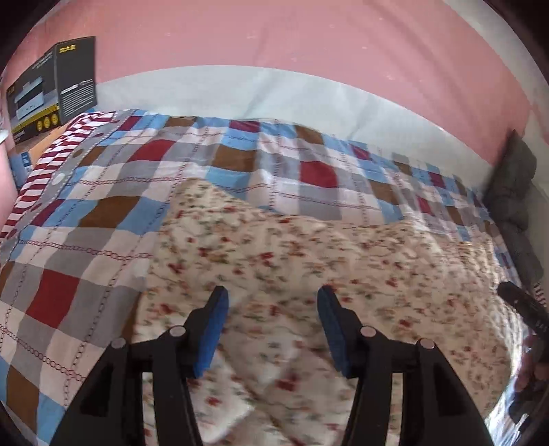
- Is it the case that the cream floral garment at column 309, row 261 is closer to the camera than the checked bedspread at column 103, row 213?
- Yes
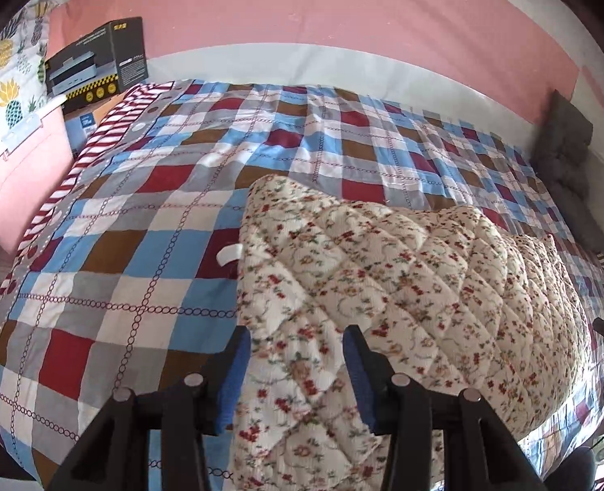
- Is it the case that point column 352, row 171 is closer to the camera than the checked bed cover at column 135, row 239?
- No
